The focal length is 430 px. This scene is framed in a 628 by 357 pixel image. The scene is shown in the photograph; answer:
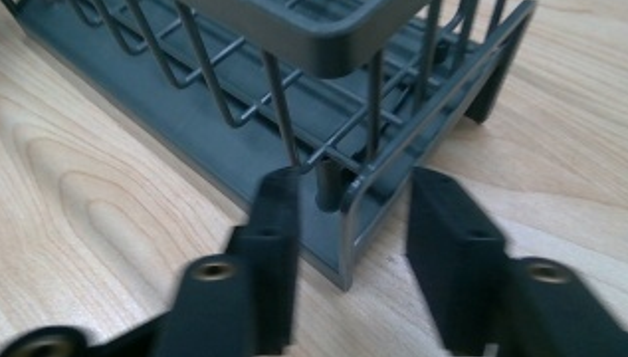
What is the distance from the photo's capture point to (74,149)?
0.623 ft

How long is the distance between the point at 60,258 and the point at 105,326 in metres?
0.035

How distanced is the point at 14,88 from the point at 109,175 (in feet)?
0.289

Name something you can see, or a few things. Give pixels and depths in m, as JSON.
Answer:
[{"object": "basket", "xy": [228, 60], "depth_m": 0.183}]

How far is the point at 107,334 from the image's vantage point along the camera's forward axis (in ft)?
0.469

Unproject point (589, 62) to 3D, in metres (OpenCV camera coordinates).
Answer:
(0.125, -0.053, 0.194)

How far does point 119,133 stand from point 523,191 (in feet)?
0.559

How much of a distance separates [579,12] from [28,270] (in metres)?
0.271

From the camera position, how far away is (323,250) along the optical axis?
139 millimetres

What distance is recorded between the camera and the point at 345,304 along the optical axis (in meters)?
0.144

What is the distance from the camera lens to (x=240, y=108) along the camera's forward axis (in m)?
0.171

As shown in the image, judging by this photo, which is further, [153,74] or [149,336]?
[153,74]

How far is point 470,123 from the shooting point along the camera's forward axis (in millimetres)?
181

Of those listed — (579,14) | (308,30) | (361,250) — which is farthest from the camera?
(579,14)

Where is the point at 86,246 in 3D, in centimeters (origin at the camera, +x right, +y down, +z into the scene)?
(-8.6, 2.6, 16.2)

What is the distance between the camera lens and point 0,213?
0.175 metres

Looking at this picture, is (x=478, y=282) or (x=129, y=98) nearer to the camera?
(x=478, y=282)

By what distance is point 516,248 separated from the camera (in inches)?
5.87
